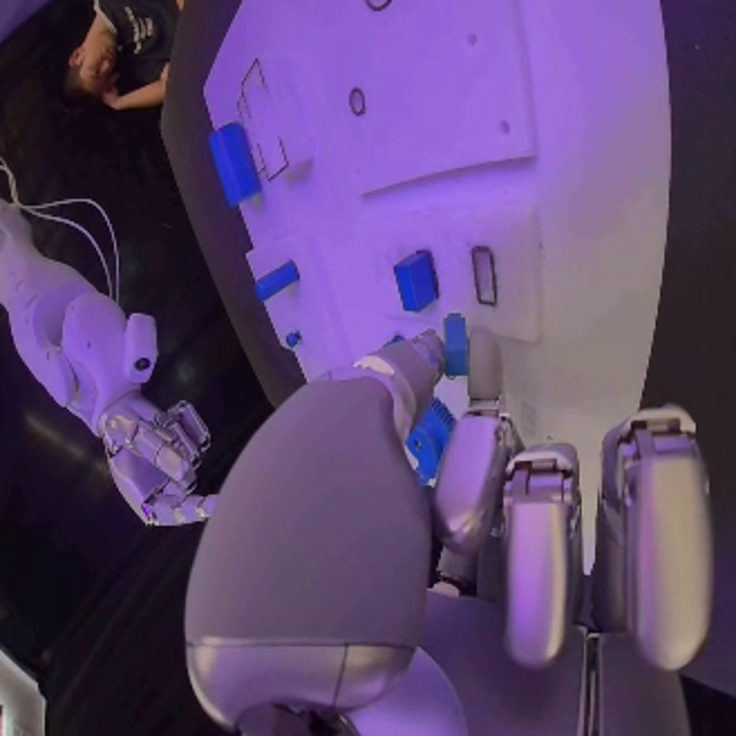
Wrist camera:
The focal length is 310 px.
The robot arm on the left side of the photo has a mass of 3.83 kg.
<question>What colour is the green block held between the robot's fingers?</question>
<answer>It's blue, not green.</answer>
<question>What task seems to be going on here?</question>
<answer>A robot hand is picking up a small blue part, apparently to place it on a board.</answer>
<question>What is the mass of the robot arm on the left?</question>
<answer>3.83 kg</answer>
<question>Report the depth value at the peg @ [417, 280]. Answer in inches.</question>
<answer>6.2</answer>
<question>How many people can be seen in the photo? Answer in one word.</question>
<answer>One</answer>
